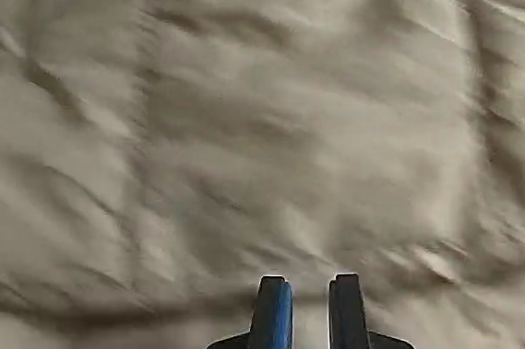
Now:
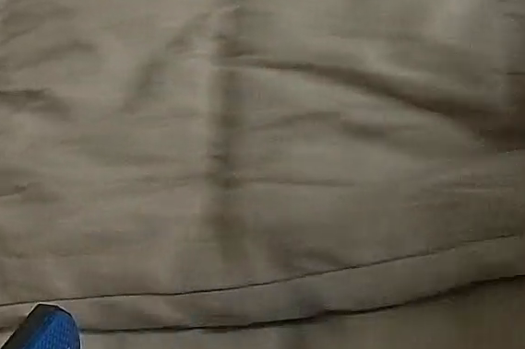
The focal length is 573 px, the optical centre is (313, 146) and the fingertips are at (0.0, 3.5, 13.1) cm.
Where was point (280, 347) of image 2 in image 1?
out of view
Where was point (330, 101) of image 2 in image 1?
out of view
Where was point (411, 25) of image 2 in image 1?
out of view
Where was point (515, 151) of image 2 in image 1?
out of view
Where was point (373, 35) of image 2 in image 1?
out of view
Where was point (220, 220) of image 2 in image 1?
[496, 160]
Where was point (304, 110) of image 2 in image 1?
out of view
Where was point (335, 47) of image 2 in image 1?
out of view
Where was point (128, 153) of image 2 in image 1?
[380, 87]
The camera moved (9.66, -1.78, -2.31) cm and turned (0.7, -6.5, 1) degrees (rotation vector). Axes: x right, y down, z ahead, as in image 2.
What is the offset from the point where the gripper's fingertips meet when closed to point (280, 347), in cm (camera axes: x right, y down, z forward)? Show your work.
In image 1: out of view, so can't triangulate
Depth by eye ≈ 16.1 cm
Right of the camera ≈ -1.0 cm
Down from the camera ≈ 5.9 cm
From the fingertips = (right, down, depth) - fingertips = (-1.0, 5.9, 16.1) - (0.0, 3.5, 13.1) = (-1.0, 2.4, 3.0) cm
Is that point where the fingertips would close? no
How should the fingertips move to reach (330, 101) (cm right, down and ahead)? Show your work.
In image 1: out of view, so can't triangulate
Depth by eye ≈ 17.4 cm
Right of the camera = (x - centre x) * depth / focal length = (330 - 313) * 17.4 / 573 = 0.5 cm
Down from the camera = (y - centre y) * depth / focal length = (101 - 146) * 17.4 / 573 = -1.4 cm
From the fingertips = (right, down, depth) - fingertips = (0.5, -1.4, 17.4) - (0.0, 3.5, 13.1) = (0.5, -4.9, 4.3) cm
Is that point where the fingertips would close? no
